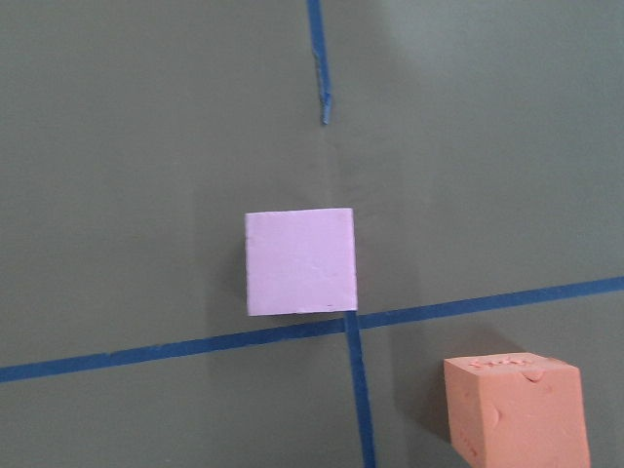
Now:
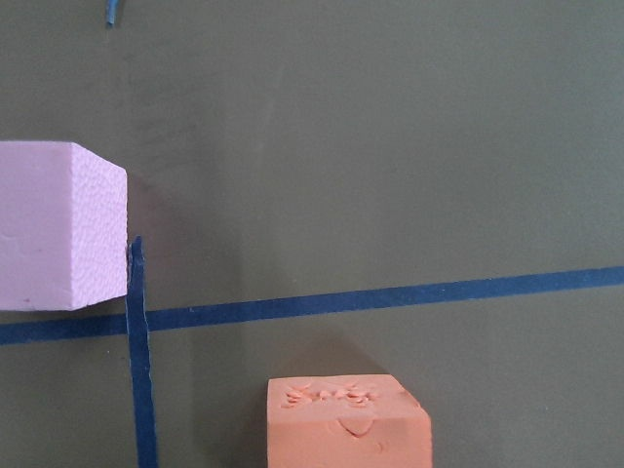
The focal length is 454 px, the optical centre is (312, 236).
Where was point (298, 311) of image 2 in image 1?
[460, 311]
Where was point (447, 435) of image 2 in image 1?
hidden
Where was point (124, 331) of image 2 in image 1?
[343, 330]
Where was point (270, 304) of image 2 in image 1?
[441, 307]
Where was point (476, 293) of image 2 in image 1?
[582, 293]
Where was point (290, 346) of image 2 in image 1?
[456, 336]
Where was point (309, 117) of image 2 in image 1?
[457, 176]
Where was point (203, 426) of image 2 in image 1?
[401, 394]
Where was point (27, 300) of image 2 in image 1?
[330, 305]
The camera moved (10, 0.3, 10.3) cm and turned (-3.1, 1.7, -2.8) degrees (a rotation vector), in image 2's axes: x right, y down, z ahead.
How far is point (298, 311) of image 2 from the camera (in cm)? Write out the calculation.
In image 1: (460, 311)
Lens distortion: small
Corrected for the turn = (460, 311) rotated by (3.1, -1.7, 2.8) degrees = (441, 292)
Shift in x = 441 - 298 = 143 px
Pixels from centre = 441 - 312 = 129 px
Depth = (focal length × move right - pixels from centre × move ahead) / shift = (454 × 10 - 129 × 10.3) / 143 = (4540 - 1328.7) / 143 = 3211.3 / 143 = 22.5 cm
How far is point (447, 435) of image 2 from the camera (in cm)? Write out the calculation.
In image 1: hidden, so can't triangulate
Estimated depth ≈ 22.7 cm
